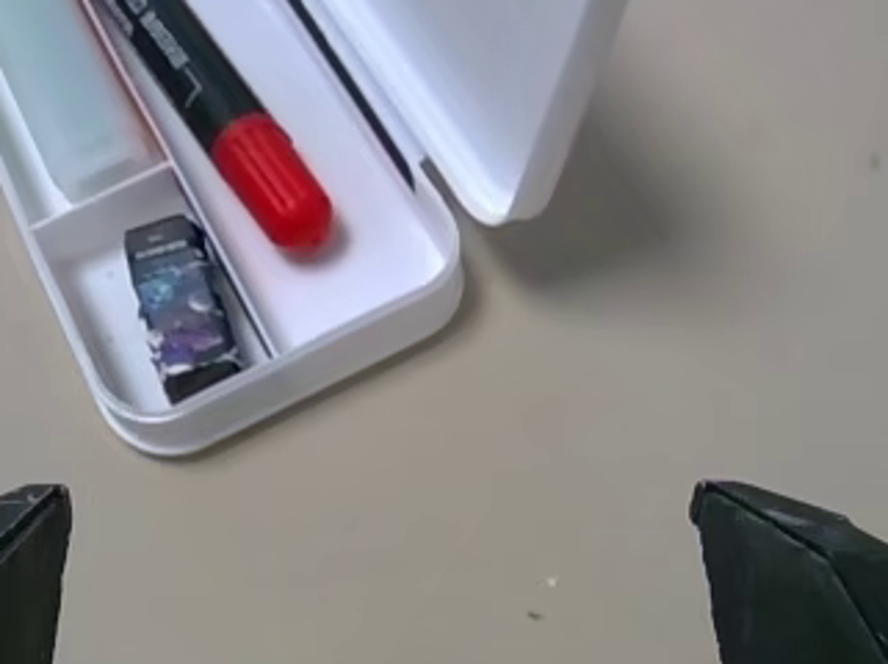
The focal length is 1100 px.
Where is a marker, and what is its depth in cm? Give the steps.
Position in the image: (244, 142)
Edge pixels: (170, 98), (225, 56)
Apparent size = sqrt((225 - 170)^2 + (98 - 56)^2) = 69 px
Real size: about 1.6 cm
Distance from the camera = focal length * real size / apparent size = 1100 * 1.6 / 69 = 25.5 cm
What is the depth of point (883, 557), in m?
0.094
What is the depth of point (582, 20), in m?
0.182
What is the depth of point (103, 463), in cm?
23.7
